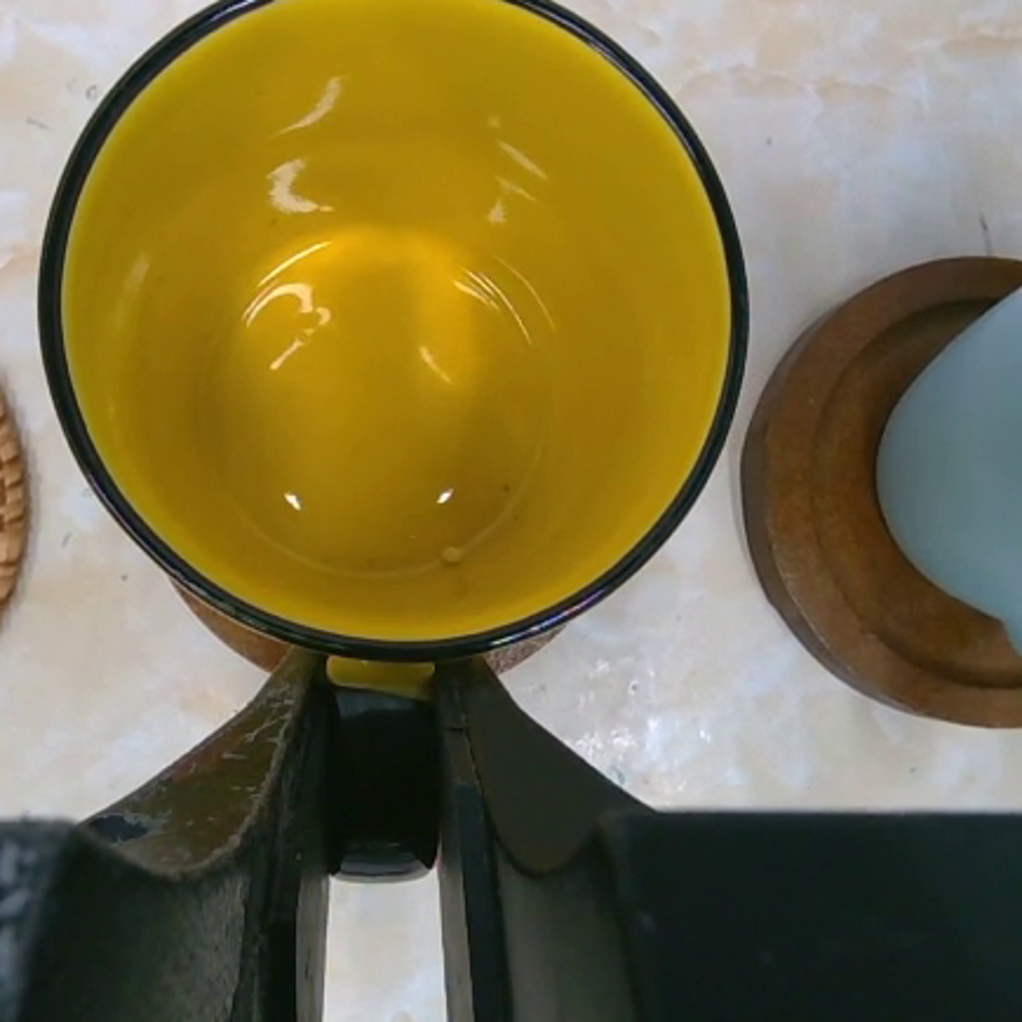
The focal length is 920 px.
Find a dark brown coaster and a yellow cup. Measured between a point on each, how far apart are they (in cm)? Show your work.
Dark brown coaster: at (915, 649), depth ≈ 20.7 cm
Yellow cup: at (393, 269), depth ≈ 17.3 cm
Difference across the image ≈ 14.0 cm
Depth difference = 20.7 − 17.3 = 3.4 cm
Distance = √(difference across the image² + depth difference²) = √(14.0² + 3.4²) = 14.4 cm
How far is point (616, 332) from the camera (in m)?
0.145
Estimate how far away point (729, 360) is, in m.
0.117
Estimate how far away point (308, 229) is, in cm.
16.5
